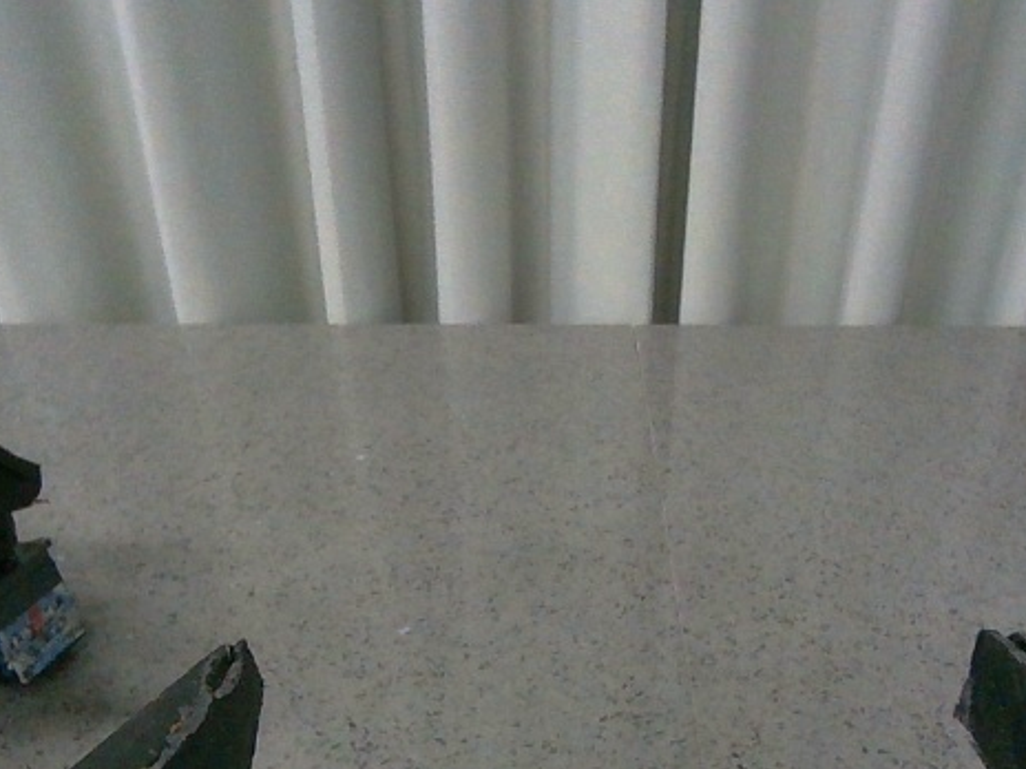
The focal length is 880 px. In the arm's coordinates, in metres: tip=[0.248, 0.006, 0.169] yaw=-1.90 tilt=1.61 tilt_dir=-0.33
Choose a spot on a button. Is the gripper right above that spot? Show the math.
Button: pixel (3, 611)
Spot straight below the gripper: below the image
Offset right in the image ~ -0.182 m
Offset up in the image ~ 0.155 m
Image right, in the arm's axes = (cos(yaw), sin(yaw)) = (cos(-1.90), sin(-1.90)) = (-0.323, -0.946)
Image up, in the arm's axes = (-sin(yaw), cos(yaw)) = (0.946, -0.323)
Move = offset right * image right + offset up * image up = -0.182 * (-0.323, -0.946) + 0.155 * (0.946, -0.323) = (0.205, 0.122) m
Goal = tip + move = (0.248, 0.006) + (0.205, 0.122) = (0.453, 0.128) m
Distance to move = sqrt(0.205**2 + 0.122**2) = 0.239 m
Lined up (within 0.02 m)? 0.239 >= 0.02, so no
